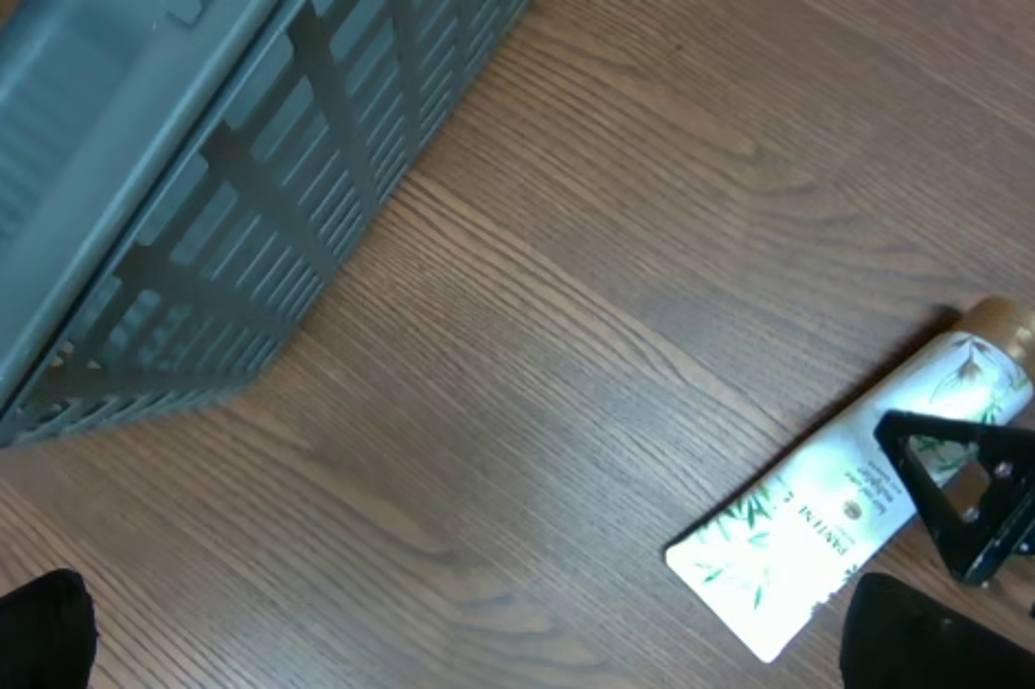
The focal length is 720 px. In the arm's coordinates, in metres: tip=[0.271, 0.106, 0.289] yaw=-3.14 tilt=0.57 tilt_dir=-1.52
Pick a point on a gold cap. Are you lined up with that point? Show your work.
Gold cap: at (1027, 336)
Where the gripper would land: (470, 488)
Error right in the picture ≈ 0.270 m
Error up in the picture ≈ 0.079 m
Picture right, in the arm's axes = (cos(yaw), sin(yaw)) = (cos(-3.14), sin(-3.14)) = (-1.000, -0.002)
Picture up, in the arm's axes = (-sin(yaw), cos(yaw)) = (0.002, -1.000)
Move = error right × picture right + error up × picture up = 0.270 × (-1.000, -0.002) + 0.079 × (0.002, -1.000) = (-0.270, -0.080) m
New position = tip + move = (0.271, 0.106) + (-0.270, -0.080) = (0.001, 0.026) m
Length of the move = √((-0.270)² + (-0.080)²) = 0.282 m
Lined up (within 0.02 m)? 0.282 ≥ 0.02, so no
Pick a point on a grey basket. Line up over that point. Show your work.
Grey basket: at (86, 152)
Where the gripper would land: (470, 488)
Error right in the picture ≈ -0.074 m
Error up in the picture ≈ 0.079 m
Picture right, in the arm's axes = (cos(yaw), sin(yaw)) = (cos(-3.14), sin(-3.14)) = (-1.000, -0.002)
Picture up, in the arm's axes = (-sin(yaw), cos(yaw)) = (0.002, -1.000)
Move = error right × picture right + error up × picture up = -0.074 × (-1.000, -0.002) + 0.079 × (0.002, -1.000) = (0.074, -0.079) m
New position = tip + move = (0.271, 0.106) + (0.074, -0.079) = (0.345, 0.027) m
Length of the move = √(0.074² + (-0.079)²) = 0.108 m
Lined up to begin with (within 0.02 m)? 0.108 ≥ 0.02, so no
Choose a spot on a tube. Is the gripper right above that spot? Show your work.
Tube: at (768, 558)
Where the gripper would land: (470, 488)
Error right in the picture ≈ 0.152 m
Error up in the picture ≈ -0.032 m
Picture right, in the arm's axes = (cos(yaw), sin(yaw)) = (cos(-3.14), sin(-3.14)) = (-1.000, -0.002)
Picture up, in the arm's axes = (-sin(yaw), cos(yaw)) = (0.002, -1.000)
Move = error right × picture right + error up × picture up = 0.152 × (-1.000, -0.002) + (-0.032) × (0.002, -1.000) = (-0.152, 0.032) m
New position = tip + move = (0.271, 0.106) + (-0.152, 0.032) = (0.119, 0.138) m
Length of the move = √((-0.152)² + 0.032²) = 0.155 m
Lined up (within 0.02 m)? 0.155 ≥ 0.02, so no
